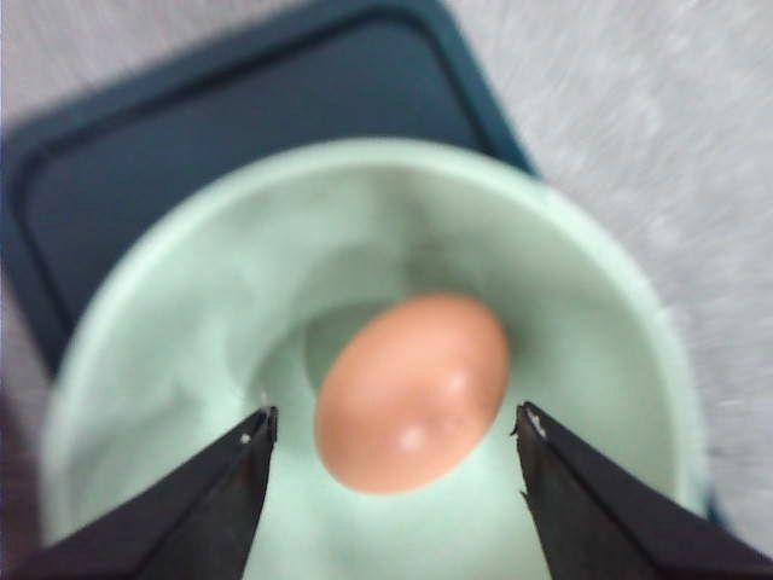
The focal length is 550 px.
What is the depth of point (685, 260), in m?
0.19
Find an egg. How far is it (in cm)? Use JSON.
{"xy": [412, 392], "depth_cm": 13.7}
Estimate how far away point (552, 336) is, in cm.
14.7
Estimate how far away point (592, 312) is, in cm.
13.4
